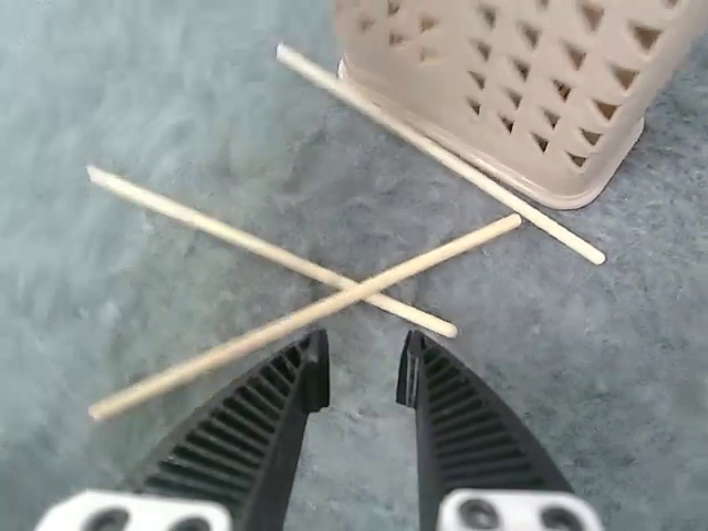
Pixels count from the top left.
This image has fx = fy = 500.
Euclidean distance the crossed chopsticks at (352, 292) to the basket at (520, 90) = 10.3 centimetres
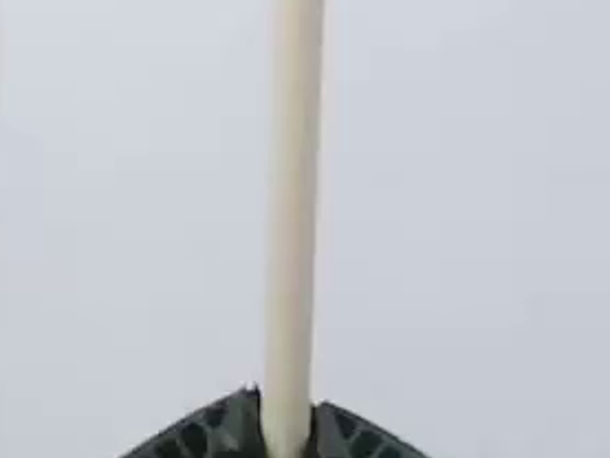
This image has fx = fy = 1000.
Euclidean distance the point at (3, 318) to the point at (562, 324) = 31.9 centimetres
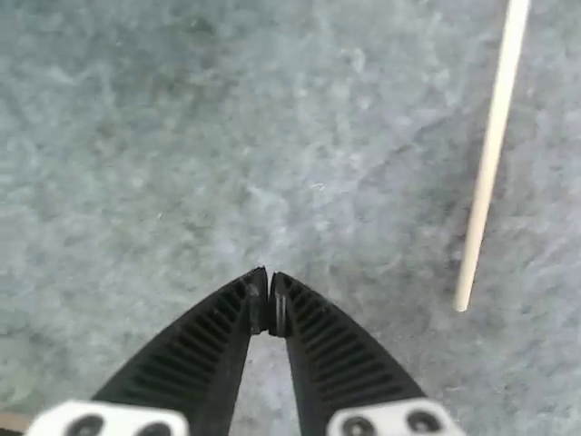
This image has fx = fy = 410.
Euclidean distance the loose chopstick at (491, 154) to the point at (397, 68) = 5.3 centimetres
